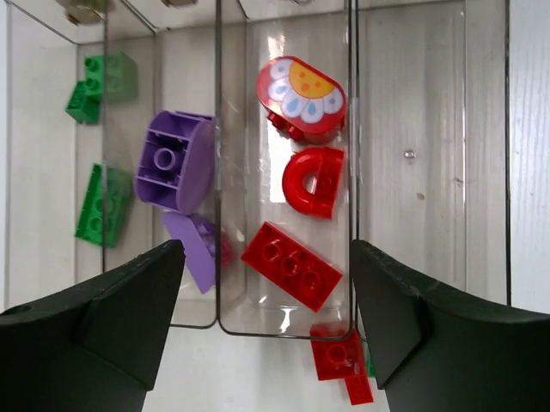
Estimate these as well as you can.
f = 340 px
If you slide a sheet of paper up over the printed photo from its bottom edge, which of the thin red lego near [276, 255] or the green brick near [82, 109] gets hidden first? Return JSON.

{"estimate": "the thin red lego"}

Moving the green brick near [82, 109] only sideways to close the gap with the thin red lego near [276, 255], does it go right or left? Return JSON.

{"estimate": "right"}

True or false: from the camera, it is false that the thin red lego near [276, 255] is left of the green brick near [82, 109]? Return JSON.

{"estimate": "true"}

